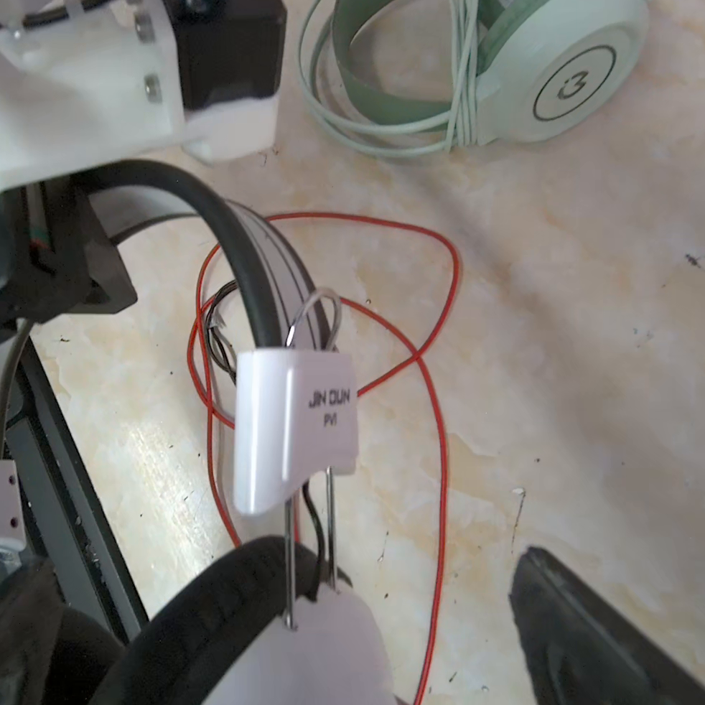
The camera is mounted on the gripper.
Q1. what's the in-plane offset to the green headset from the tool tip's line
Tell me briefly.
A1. Move the gripper 15.8 centimetres right and 8.2 centimetres up.

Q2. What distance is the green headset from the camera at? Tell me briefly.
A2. I'd say 27.3 centimetres.

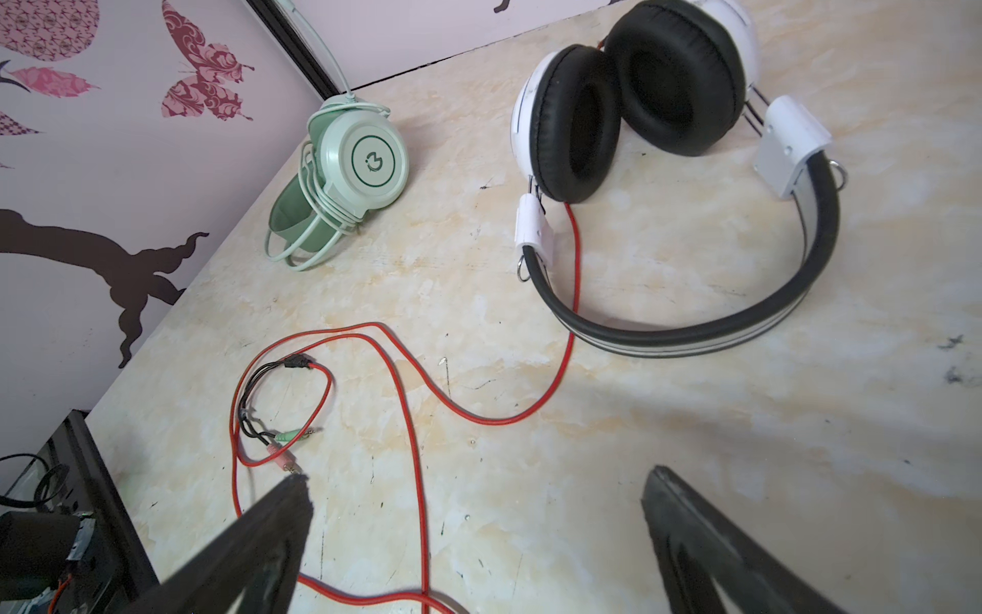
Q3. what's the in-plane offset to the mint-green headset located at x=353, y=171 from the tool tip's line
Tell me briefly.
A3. Move the gripper 13.0 centimetres left and 2.7 centimetres up.

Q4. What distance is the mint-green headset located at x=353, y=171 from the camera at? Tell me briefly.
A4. I'd say 37.6 centimetres.

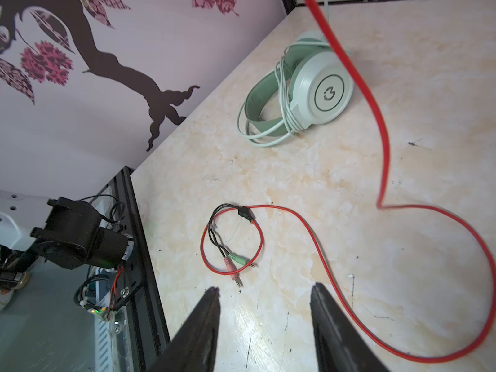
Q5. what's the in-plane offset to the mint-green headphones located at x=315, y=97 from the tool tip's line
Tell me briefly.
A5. Move the gripper 8.0 centimetres right and 4.6 centimetres up.

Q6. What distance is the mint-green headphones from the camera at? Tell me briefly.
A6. I'd say 31.2 centimetres.

